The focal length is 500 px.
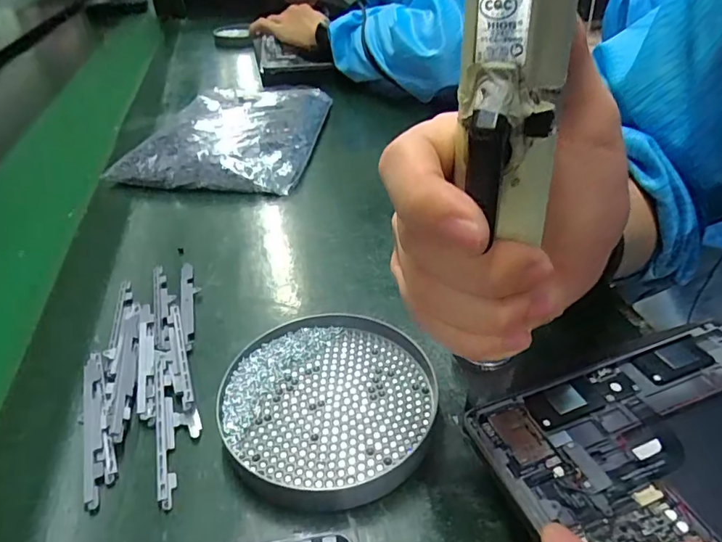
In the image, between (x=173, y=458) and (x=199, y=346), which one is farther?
(x=199, y=346)

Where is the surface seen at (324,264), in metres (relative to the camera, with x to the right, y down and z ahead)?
(-0.028, -0.005, 0.387)

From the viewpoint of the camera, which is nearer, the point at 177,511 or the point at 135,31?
the point at 177,511

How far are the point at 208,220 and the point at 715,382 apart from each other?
0.39 meters

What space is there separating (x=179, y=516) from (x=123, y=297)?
17.5 cm

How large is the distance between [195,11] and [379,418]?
136.4 cm

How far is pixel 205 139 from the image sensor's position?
1.636ft

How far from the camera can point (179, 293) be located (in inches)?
14.19

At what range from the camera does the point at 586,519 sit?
0.662ft

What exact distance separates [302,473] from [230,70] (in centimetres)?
78.8

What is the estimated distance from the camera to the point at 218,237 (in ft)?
1.40

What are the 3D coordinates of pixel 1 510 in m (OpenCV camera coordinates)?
(-0.165, 0.110, 0.232)

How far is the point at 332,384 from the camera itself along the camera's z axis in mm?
284

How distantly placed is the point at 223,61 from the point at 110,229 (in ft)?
1.83

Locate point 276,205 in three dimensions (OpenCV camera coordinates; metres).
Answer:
(-0.079, -0.061, 0.464)

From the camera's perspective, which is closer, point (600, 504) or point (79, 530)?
point (600, 504)

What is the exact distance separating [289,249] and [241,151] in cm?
14.7

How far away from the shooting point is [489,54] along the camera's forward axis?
5.48 inches

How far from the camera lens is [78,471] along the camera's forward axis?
249 millimetres

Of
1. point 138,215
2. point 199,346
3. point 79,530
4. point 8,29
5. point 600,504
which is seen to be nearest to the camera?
point 600,504

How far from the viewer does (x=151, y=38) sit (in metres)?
1.10

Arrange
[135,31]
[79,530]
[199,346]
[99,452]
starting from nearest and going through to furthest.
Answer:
[79,530]
[99,452]
[199,346]
[135,31]

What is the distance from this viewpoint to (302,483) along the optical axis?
9.38 inches
